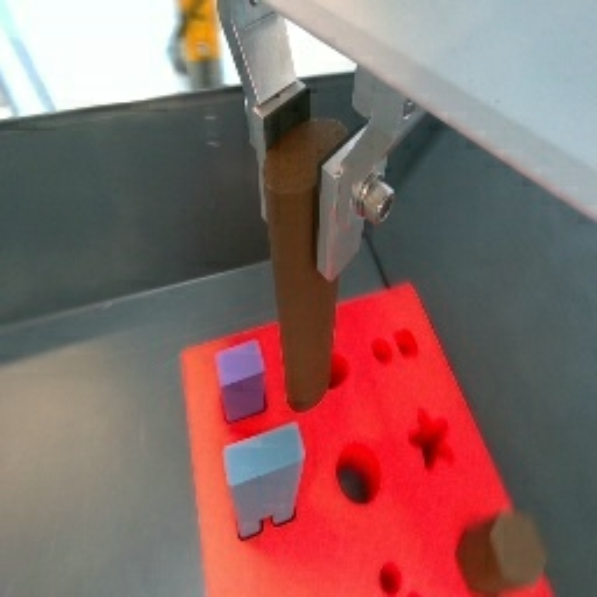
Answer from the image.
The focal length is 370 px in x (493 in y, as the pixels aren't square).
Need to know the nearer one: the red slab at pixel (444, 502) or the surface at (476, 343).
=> the red slab at pixel (444, 502)
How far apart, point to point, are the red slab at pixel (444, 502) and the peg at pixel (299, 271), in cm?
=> 21.3 centimetres
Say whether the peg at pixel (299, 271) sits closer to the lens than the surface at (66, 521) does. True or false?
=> true
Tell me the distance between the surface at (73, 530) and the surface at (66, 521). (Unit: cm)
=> 0.9 centimetres
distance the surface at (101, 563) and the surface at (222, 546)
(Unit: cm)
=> 11.2 centimetres
